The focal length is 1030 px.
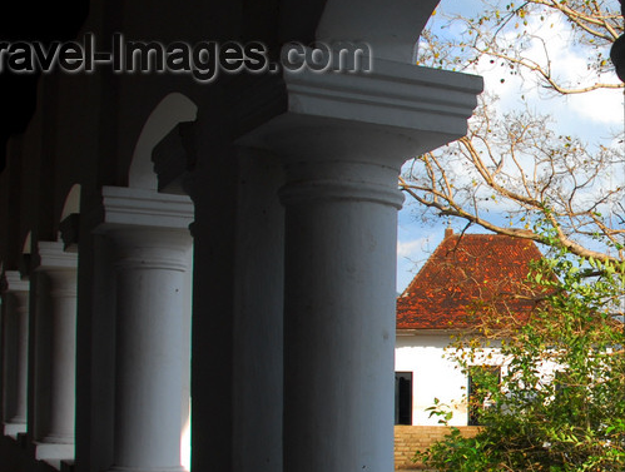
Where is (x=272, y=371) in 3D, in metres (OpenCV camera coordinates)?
(-0.13, 0.44, 3.34)

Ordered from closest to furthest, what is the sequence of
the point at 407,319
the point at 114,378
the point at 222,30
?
1. the point at 222,30
2. the point at 114,378
3. the point at 407,319

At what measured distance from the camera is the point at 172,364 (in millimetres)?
5363

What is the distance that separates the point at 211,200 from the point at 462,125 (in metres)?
1.05

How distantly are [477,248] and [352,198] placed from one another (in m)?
10.4

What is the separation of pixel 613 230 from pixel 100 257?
452cm

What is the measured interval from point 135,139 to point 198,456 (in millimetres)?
2105

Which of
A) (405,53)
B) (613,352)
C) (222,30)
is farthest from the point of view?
(613,352)

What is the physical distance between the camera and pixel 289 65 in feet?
9.40

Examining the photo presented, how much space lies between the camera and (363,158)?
3.09 meters

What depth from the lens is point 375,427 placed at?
3.00 m

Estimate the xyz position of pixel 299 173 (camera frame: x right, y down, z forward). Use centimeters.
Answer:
(-4, -19, 315)

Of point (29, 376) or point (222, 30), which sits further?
point (29, 376)

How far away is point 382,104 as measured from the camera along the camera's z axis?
9.70 ft

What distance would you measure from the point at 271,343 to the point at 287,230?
1.36 feet

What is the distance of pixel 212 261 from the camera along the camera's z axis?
361 centimetres

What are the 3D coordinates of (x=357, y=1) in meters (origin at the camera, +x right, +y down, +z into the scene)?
(0.12, -0.64, 2.83)

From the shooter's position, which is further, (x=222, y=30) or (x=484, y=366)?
(x=484, y=366)

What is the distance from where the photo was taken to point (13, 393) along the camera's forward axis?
10628 millimetres

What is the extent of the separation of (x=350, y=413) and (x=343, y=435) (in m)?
0.06

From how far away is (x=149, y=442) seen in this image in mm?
5232

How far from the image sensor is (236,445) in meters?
3.29
